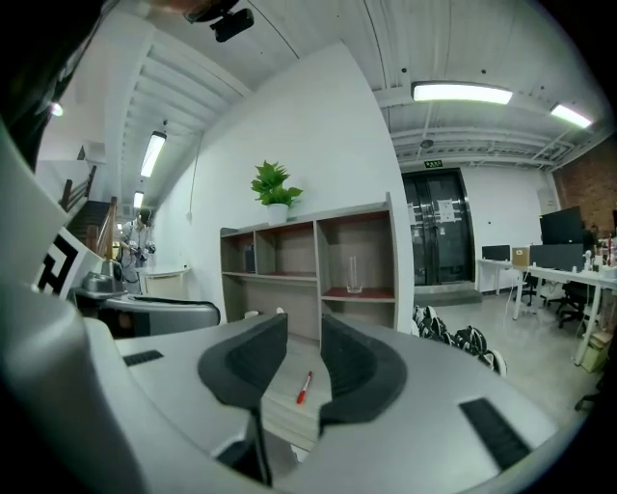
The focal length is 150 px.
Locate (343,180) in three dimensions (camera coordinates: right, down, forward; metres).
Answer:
(0.155, -0.275, 0.590)

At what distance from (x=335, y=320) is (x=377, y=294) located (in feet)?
1.373

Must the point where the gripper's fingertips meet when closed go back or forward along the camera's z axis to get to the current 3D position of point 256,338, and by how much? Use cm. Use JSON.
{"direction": "back", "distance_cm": 3.6}

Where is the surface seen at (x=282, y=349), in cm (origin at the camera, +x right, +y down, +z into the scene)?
(-1.9, 8.2, 9.8)

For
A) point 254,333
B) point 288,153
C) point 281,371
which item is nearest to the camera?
point 254,333

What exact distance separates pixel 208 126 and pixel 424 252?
13.856ft

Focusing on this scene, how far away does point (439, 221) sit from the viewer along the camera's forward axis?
2.366 meters

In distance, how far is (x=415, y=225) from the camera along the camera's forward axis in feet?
8.529

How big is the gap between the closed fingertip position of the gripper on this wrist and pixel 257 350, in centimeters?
4.3

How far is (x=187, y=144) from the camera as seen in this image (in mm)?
1598

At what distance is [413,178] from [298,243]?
333.7cm

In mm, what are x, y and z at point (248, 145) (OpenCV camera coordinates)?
(-438, -732, 908)

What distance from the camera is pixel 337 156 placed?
0.601 meters

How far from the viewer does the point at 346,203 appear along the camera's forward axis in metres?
0.584

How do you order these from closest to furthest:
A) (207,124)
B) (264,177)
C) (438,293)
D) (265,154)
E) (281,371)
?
1. (281,371)
2. (264,177)
3. (265,154)
4. (207,124)
5. (438,293)

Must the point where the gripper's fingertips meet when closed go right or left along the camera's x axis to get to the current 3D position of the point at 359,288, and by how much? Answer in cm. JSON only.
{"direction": "right", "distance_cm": 19.0}

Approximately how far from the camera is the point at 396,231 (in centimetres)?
49.2

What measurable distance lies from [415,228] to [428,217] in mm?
357

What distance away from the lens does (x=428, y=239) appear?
246.8 centimetres

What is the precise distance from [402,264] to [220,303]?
127.0 centimetres

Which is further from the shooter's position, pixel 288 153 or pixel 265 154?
pixel 265 154

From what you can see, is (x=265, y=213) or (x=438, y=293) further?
(x=438, y=293)

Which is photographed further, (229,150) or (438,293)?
(438,293)

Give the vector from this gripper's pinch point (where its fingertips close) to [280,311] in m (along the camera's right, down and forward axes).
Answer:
(-0.143, 0.308, 0.634)

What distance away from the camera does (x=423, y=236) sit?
251.6 cm

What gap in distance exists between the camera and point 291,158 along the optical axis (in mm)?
719

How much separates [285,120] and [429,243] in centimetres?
321.8
